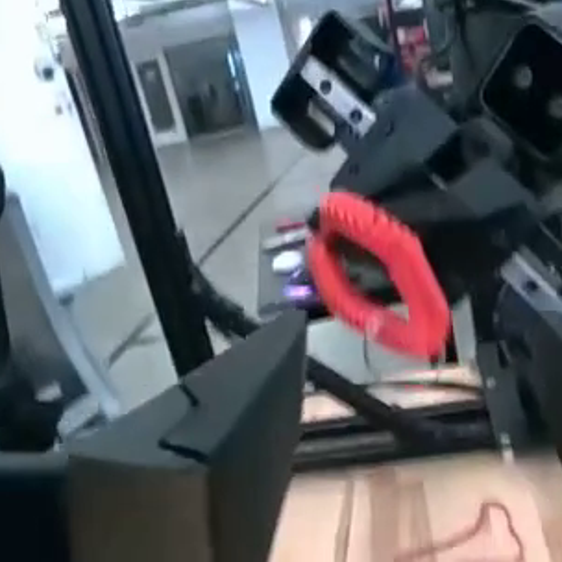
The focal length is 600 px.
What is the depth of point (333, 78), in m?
0.26
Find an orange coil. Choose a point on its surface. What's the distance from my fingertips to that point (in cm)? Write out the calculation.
Where the fingertips would meet: pixel (422, 333), depth: about 10.9 cm
Orange coil: pixel (354, 220), depth: about 17.5 cm
Forward = object depth - fingertip depth = 17.5 - 10.9 = 6.6 cm
Right of the fingertips: about -1.4 cm
Down from the fingertips: about -2.1 cm
Distance = sqrt(forward^2 + right^2 + down^2) = sqrt(6.6^2 + (-1.4)^2 + (-2.1)^2) = 7.1 cm
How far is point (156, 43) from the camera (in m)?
4.72
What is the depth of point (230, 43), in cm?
476.5
